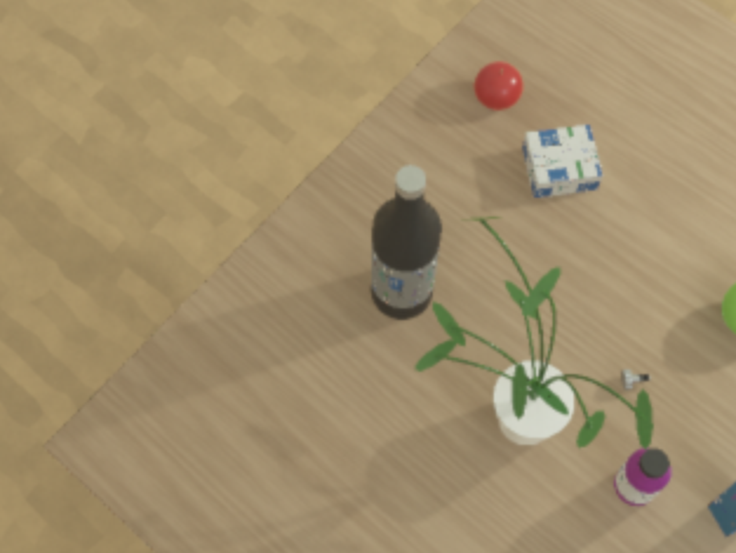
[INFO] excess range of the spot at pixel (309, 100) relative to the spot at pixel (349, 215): 3.2 ft
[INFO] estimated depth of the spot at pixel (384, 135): 5.2 ft
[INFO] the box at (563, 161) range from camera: 5.0 ft
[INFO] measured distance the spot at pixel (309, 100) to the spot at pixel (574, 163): 3.6 ft
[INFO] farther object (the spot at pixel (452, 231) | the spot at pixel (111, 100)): The spot at pixel (111, 100)
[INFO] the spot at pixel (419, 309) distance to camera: 4.8 ft
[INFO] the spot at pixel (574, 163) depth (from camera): 5.0 ft
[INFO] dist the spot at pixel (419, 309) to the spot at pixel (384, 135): 0.8 ft
